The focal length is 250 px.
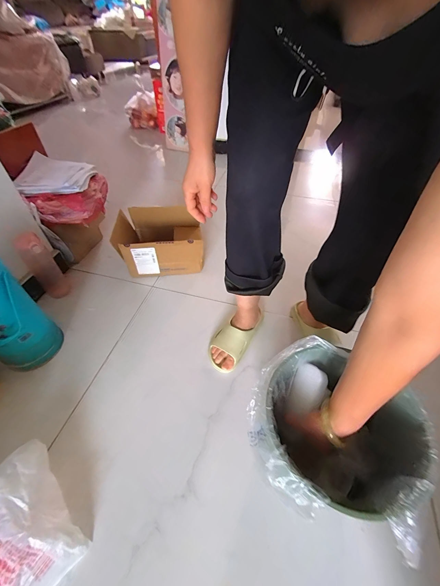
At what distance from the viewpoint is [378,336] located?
291 millimetres

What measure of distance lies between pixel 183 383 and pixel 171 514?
26.6 centimetres

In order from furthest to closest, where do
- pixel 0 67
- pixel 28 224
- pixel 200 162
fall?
pixel 0 67 → pixel 28 224 → pixel 200 162

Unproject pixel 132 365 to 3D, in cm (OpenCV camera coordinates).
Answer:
(-24.4, 20.2, 71.0)

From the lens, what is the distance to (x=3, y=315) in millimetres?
567

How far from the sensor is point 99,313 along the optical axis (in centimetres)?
85.8

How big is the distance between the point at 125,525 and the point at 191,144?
0.69 meters

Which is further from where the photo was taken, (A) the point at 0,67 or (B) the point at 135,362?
(A) the point at 0,67

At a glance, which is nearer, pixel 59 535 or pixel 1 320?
pixel 59 535

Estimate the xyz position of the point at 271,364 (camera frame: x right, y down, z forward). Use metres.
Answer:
(0.086, 0.119, 0.421)

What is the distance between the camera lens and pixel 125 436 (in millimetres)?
574

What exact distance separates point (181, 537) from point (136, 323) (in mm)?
527

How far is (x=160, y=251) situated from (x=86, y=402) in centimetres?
48.1

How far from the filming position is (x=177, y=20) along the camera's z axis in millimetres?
312

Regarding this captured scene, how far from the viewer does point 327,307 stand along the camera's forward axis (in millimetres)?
513

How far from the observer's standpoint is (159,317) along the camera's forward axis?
0.83 m

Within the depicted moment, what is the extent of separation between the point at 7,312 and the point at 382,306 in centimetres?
71.9

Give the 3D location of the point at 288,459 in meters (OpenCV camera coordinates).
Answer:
(0.089, 0.217, 0.330)

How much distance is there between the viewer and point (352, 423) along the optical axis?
0.36 metres

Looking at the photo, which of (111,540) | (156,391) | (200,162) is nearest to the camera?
(200,162)

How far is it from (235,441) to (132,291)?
1.912 feet

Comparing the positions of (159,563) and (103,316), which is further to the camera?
(103,316)

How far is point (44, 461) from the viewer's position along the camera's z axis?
506 millimetres
